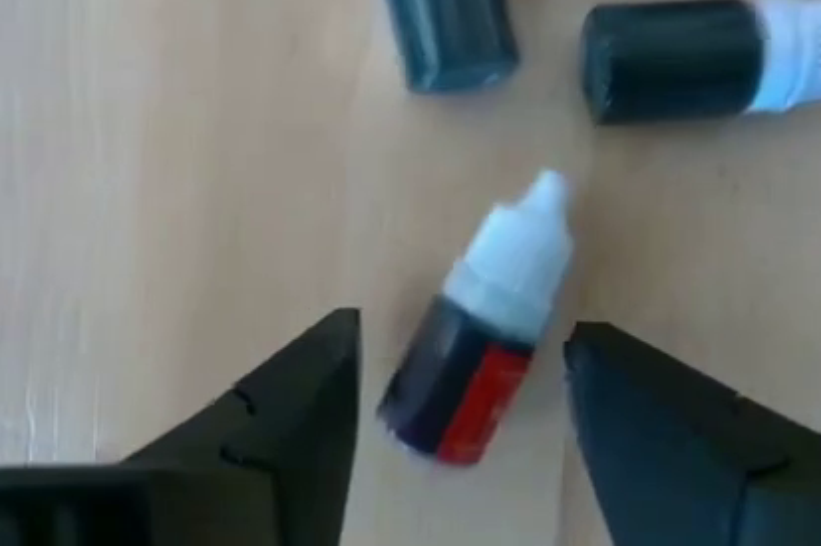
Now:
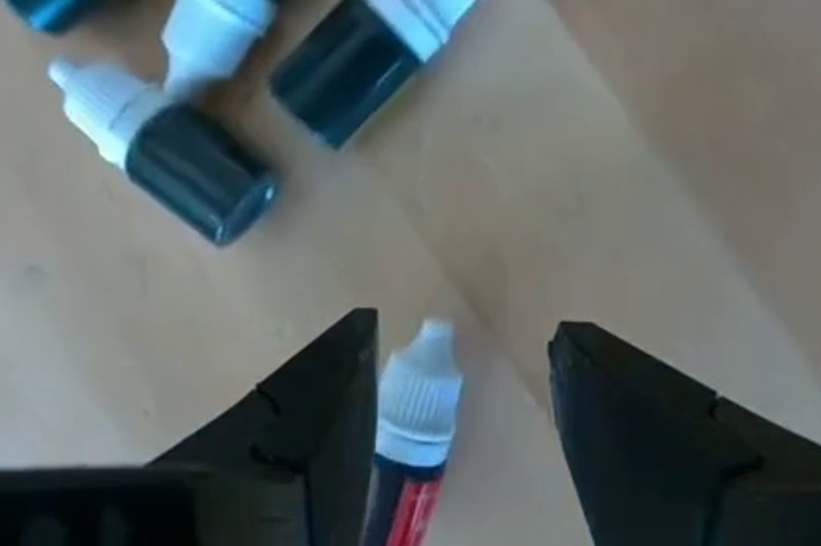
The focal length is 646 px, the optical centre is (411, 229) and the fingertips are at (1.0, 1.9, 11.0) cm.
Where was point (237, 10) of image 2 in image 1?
out of view
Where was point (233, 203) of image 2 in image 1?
[460, 59]
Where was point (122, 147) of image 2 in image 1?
out of view
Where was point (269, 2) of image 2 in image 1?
out of view
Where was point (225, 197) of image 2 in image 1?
[456, 43]
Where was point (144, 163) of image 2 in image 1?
out of view
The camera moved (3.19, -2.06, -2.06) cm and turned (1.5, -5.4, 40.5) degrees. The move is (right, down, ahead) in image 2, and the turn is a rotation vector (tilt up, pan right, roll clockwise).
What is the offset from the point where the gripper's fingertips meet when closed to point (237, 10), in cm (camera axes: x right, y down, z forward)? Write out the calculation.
In image 1: out of view, so can't triangulate
Depth by eye ≈ 11.9 cm
Right of the camera = (x − centre x) × depth ÷ focal length = (237 − 411) × 11.9 ÷ 646 = -3.2 cm
Down from the camera = (y − centre y) × depth ÷ focal length = (10 − 229) × 11.9 ÷ 646 = -4.0 cm
From the fingertips = (right, down, depth) − fingertips = (-3.2, -4.0, 11.9) − (1.0, 1.9, 11.0) = (-4.2, -5.9, 0.9) cm
Would closing now pinch that exact spot? no
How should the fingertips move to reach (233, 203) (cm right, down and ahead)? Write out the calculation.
In image 1: (460, 59)
Lens distortion: small
With the camera's turn undone = (460, 59) rotated by (-1.5, 5.4, -40.5) degrees = (400, 64)
Shift in x = 400 − 233 = 167 px
Pixels from centre = 400 − 411 = -11 px
Depth = (focal length × move right − pixels from centre × move ahead) ÷ shift = (646 × 3.19 − (-11) × (-2.06)) ÷ 167 = (2060.74 − 22.66) ÷ 167 = 2038.08 ÷ 167 = 12.2 cm
Right of the camera = (x − centre x) × depth ÷ focal length = (233 − 411) × 12.2 ÷ 646 = -3.4 cm
Down from the camera = (y − centre y) × depth ÷ focal length = (203 − 229) × 12.2 ÷ 646 = -0.5 cm
From the fingertips = (right, down, depth) − fingertips = (-3.4, -0.5, 12.2) − (1.0, 1.9, 11.0) = (-4.4, -2.4, 1.2) cm
Would closing now pinch that exact spot? no
